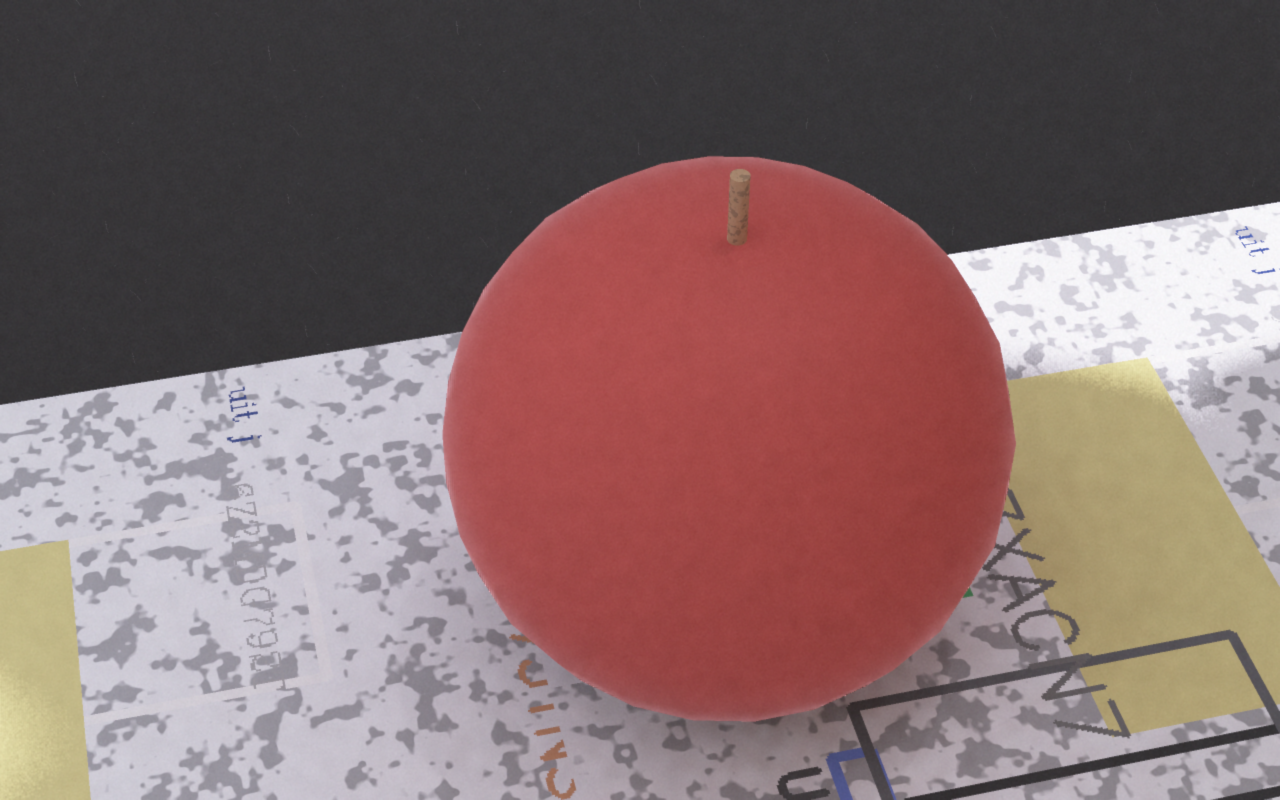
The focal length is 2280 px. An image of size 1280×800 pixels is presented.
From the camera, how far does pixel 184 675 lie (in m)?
0.324

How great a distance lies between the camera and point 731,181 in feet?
0.906

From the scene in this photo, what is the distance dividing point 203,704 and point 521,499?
6.8 centimetres

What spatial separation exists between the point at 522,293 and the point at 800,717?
0.246 ft

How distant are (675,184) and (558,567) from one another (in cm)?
5.2

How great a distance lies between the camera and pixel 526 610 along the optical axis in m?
0.292

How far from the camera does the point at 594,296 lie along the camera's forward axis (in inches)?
11.07

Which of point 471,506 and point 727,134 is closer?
point 471,506

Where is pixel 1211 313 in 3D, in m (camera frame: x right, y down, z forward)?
(0.095, -0.014, 0.379)

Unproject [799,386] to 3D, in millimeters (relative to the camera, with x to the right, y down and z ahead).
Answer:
(19, -2, 273)

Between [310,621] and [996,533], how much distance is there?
10.1 cm

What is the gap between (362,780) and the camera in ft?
1.021

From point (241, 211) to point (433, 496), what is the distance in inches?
17.90

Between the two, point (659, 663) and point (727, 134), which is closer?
point (659, 663)

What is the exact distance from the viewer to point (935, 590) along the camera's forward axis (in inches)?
11.33

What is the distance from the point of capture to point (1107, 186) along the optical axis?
2.870ft

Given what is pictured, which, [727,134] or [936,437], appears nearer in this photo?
[936,437]

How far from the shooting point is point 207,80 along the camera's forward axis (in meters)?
0.743

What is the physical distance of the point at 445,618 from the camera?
331 millimetres

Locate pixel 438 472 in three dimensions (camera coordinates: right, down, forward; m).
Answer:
(-0.031, 0.011, 0.352)

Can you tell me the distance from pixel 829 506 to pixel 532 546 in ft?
0.124
